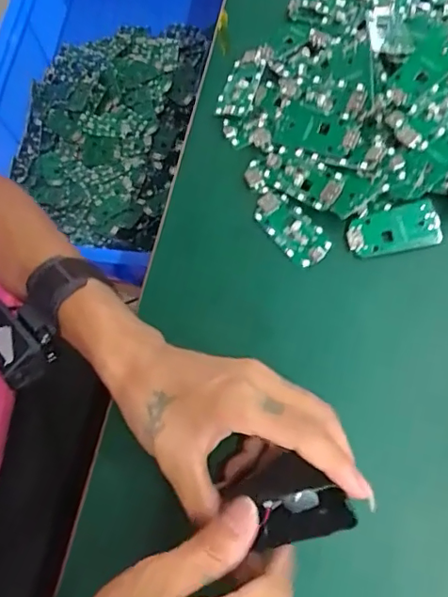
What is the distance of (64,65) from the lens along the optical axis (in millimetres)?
878

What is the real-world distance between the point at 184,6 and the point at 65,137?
18.85 inches

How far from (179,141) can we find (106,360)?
0.600 m

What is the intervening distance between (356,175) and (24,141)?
0.648 metres

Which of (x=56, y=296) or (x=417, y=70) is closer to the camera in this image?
(x=56, y=296)

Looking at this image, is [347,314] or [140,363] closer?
[140,363]

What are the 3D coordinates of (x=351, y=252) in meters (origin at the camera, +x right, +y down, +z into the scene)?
(0.091, -0.033, 0.372)

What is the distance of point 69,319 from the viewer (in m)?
0.342

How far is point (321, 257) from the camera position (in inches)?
14.77

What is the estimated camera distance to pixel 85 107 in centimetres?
84.4

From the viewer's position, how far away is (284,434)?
10.40 inches

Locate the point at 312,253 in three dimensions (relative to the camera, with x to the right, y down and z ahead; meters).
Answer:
(0.063, -0.033, 0.375)

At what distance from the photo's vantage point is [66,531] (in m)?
0.401

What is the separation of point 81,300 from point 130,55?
691mm

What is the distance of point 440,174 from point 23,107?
2.376ft

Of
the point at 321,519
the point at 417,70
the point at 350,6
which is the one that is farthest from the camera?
the point at 350,6

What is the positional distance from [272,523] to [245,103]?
1.009 ft

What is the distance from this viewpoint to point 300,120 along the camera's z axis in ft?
1.287

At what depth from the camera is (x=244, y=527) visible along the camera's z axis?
25.7 cm

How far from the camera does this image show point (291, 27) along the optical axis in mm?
444

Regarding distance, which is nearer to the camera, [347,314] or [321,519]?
[321,519]

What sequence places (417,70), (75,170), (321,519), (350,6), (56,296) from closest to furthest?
1. (321,519)
2. (56,296)
3. (417,70)
4. (350,6)
5. (75,170)

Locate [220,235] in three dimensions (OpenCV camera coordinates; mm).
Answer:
(-3, -49, 403)
